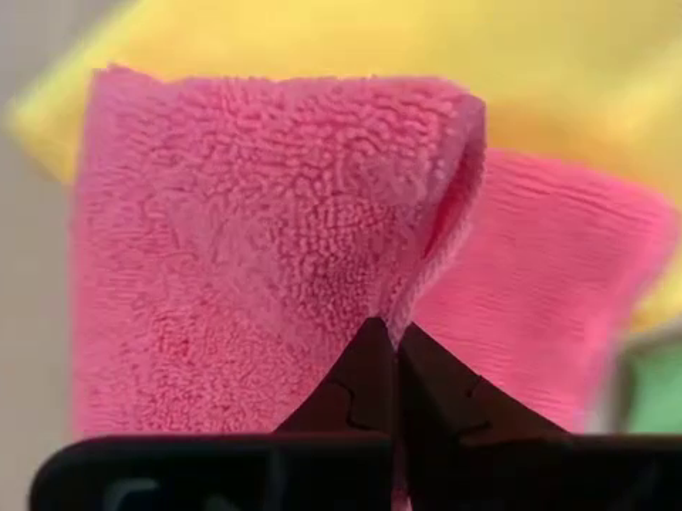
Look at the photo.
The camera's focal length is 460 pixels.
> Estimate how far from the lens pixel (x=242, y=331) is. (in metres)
0.124
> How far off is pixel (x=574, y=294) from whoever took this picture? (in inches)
5.0
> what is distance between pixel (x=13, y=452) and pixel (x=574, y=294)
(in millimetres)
201
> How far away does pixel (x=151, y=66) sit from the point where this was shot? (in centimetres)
14.8
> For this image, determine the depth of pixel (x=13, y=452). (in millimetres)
171
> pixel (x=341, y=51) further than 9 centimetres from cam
Yes
